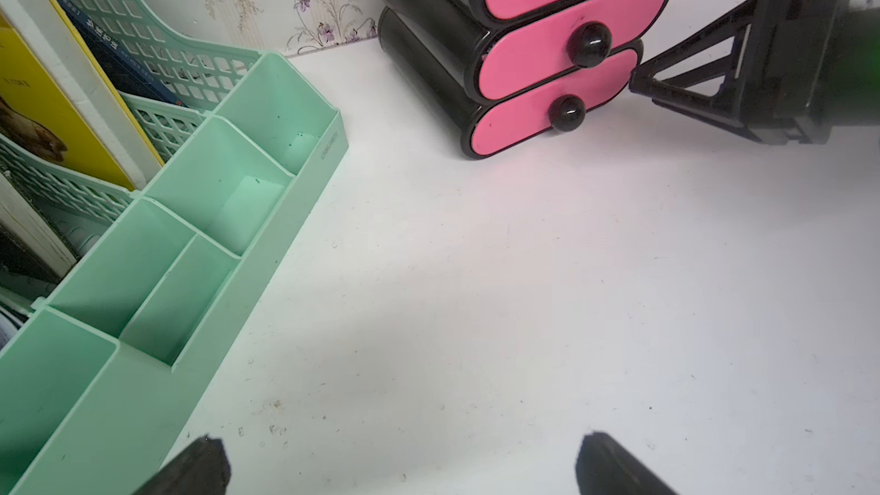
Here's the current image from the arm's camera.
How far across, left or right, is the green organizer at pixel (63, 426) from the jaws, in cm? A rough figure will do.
Close to 16 centimetres left.
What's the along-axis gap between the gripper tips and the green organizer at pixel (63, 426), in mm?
58 millimetres more.
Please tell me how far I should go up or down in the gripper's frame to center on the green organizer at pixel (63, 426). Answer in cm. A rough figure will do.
It's 6 centimetres down.
